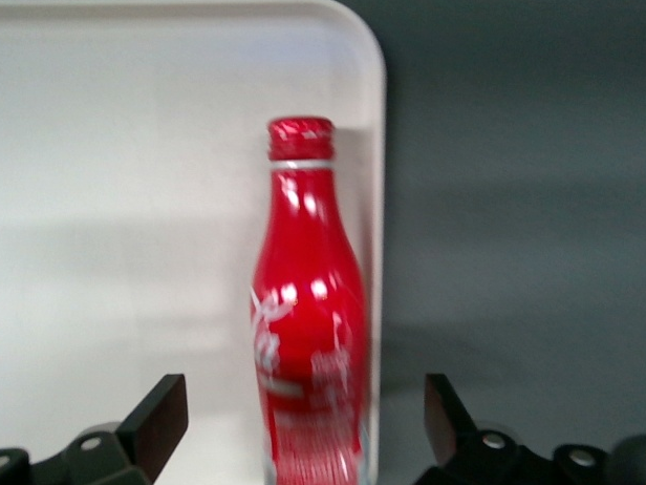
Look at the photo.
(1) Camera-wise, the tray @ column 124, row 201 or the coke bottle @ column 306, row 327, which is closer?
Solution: The coke bottle
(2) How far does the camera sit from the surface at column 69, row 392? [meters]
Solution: 0.228 m
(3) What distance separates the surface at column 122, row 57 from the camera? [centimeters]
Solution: 19.9 cm
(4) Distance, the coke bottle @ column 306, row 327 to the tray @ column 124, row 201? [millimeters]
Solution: 120 mm
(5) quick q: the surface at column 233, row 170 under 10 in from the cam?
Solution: Yep
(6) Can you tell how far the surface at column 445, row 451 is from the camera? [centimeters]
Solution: 11.1 cm
